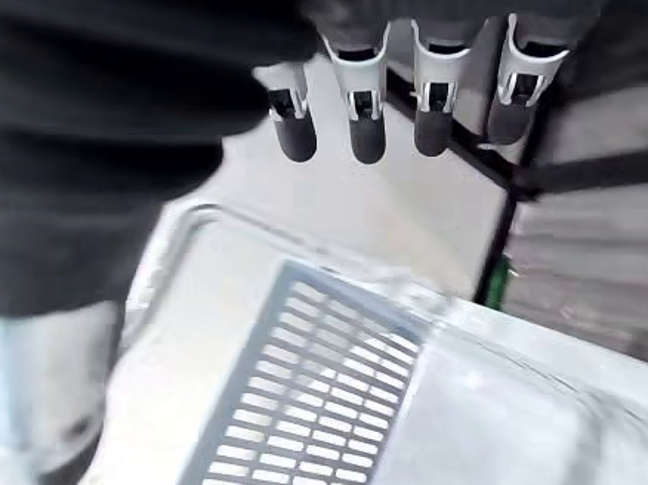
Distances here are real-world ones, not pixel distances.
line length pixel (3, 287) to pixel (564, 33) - 134 millimeters
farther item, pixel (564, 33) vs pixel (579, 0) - pixel (564, 33)
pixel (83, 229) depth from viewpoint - 77 millimeters
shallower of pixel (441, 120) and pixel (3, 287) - pixel (3, 287)
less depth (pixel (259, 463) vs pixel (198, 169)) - pixel (198, 169)
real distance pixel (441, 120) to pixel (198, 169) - 130 millimeters
